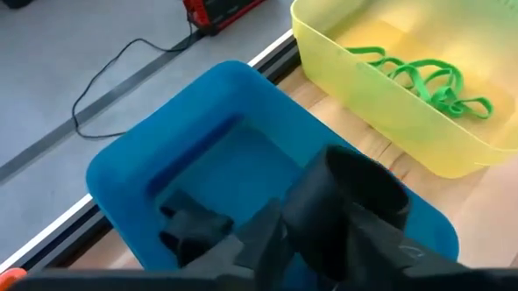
<question>What is the vertical displacement of the yellow basket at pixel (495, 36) from the gripper axis in the gripper frame?</question>
<answer>Move 2.8 inches up.</answer>
<question>How far into the scene is the yellow basket, counting from the camera?</question>
<answer>Close to 9.0 inches.</answer>
<question>In which direction and by how much should the end effector translate sideways to align with the yellow basket?</question>
<answer>6.4 inches to the right to line up with the yellow basket.</answer>
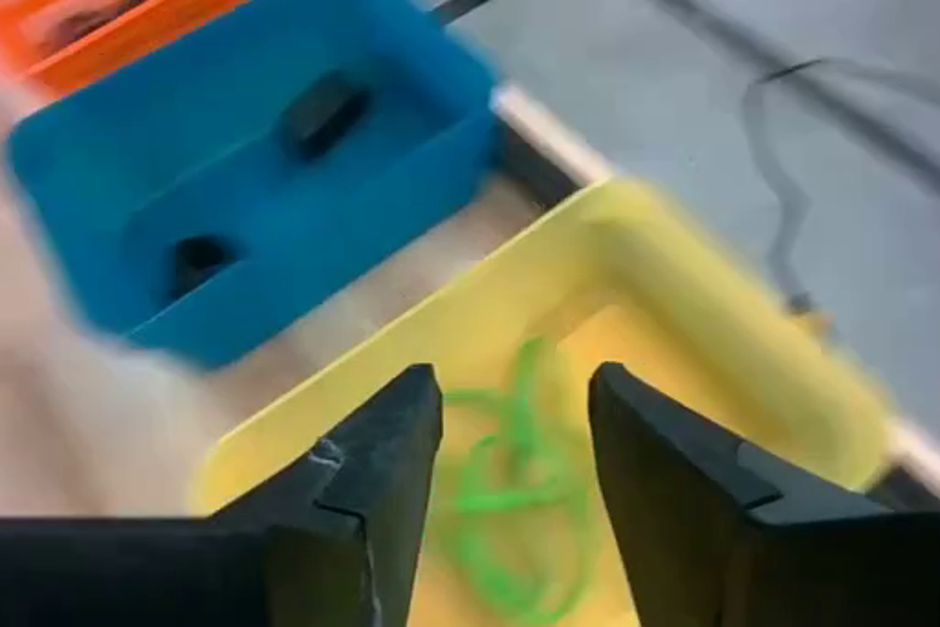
<question>What is the vertical displacement of the orange basket at pixel (15, 2) from the gripper axis in the gripper frame?</question>
<answer>Move 3.6 inches up.</answer>
<question>How far into the scene is the yellow basket at pixel (609, 281), counting from the camera?</question>
<answer>Close to 10.2 inches.</answer>
<question>In which direction and by how much should the end effector translate sideways to align with the blue bin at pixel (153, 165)?</question>
<answer>6.6 inches to the left to line up with the blue bin.</answer>
